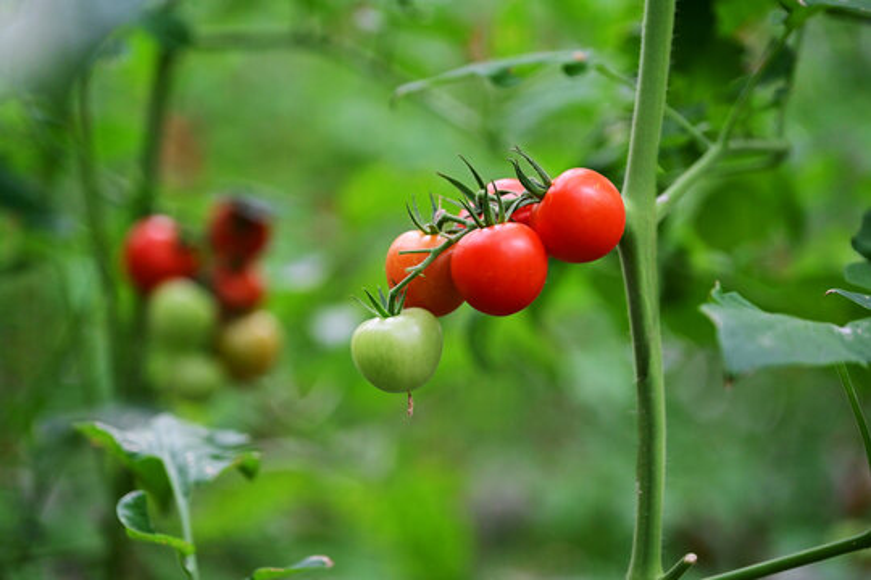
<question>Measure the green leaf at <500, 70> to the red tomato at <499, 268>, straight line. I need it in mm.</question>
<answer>157 millimeters</answer>
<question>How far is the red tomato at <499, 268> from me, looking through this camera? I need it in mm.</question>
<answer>378 millimeters</answer>
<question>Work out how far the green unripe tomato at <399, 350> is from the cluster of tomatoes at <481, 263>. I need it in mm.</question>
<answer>37 millimeters</answer>
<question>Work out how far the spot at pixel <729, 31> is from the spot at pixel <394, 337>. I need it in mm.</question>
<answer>289 millimeters</answer>
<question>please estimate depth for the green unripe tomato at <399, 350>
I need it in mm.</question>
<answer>384 millimeters</answer>
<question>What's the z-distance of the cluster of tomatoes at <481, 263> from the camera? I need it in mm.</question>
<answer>380 millimeters</answer>
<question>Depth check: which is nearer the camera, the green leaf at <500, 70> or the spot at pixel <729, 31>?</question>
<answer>the green leaf at <500, 70></answer>
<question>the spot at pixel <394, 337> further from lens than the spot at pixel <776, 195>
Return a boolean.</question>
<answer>false</answer>
